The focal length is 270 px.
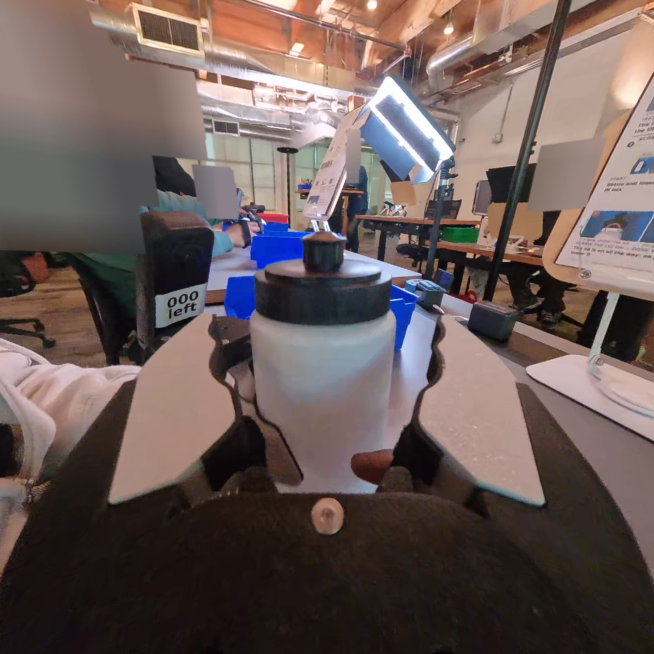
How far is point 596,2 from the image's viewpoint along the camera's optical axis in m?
3.198

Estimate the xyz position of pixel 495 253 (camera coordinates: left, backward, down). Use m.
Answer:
(-0.921, -1.498, -0.403)

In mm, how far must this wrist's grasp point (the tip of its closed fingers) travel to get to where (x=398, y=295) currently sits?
376

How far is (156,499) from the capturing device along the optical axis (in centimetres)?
5.6

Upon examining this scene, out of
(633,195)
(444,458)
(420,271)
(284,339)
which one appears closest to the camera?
(444,458)

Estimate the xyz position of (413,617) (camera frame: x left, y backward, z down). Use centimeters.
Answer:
(-1.2, -3.9, 4.2)

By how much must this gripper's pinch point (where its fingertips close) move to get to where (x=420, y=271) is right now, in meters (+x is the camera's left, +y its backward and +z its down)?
(-1.144, -3.220, -0.666)

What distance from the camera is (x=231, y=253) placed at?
45.71 inches

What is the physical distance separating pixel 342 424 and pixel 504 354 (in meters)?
0.487

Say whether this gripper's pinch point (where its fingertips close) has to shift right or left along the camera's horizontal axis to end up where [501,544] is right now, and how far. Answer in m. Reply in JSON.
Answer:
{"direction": "right", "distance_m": 0.032}

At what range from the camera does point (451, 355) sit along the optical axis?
9.6 centimetres

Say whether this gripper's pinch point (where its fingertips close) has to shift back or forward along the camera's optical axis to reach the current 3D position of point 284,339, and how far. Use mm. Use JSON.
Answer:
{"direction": "back", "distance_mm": 35}

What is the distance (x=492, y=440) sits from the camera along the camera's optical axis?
2.69 inches

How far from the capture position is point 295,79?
3.968 m

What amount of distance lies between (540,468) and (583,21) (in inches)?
228.84

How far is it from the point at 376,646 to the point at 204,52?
5058 mm

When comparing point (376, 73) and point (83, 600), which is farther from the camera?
point (376, 73)

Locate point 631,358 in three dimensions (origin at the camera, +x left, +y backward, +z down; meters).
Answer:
(-1.775, -1.599, 0.184)

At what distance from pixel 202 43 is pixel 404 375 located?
495.3 cm

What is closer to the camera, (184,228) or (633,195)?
(184,228)

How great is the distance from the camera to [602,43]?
3.283 m

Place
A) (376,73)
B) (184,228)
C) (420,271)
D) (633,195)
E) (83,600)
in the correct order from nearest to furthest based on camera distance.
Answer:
(83,600) < (184,228) < (633,195) < (420,271) < (376,73)

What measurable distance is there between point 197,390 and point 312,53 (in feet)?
19.186

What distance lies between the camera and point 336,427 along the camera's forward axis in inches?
4.77

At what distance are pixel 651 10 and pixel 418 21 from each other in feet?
7.694

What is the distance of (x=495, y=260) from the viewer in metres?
1.504

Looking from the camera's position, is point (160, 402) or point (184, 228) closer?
point (160, 402)
